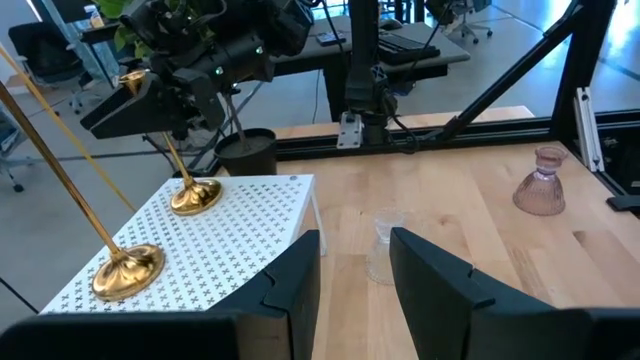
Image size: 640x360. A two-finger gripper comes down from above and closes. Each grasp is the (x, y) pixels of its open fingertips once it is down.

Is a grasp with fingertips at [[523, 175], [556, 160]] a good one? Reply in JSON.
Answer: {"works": true}

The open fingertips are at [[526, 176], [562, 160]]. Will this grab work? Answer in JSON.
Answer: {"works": true}

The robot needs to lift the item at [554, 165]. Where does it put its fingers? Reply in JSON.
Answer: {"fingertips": [[525, 163], [563, 178]]}

